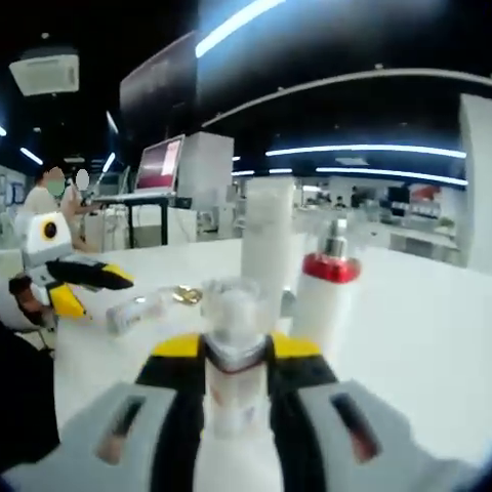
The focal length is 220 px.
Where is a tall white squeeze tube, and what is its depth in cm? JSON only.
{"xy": [270, 195], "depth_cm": 17.5}
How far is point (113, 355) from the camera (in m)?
0.195
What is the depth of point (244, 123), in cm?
418.1
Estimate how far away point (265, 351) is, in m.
0.106
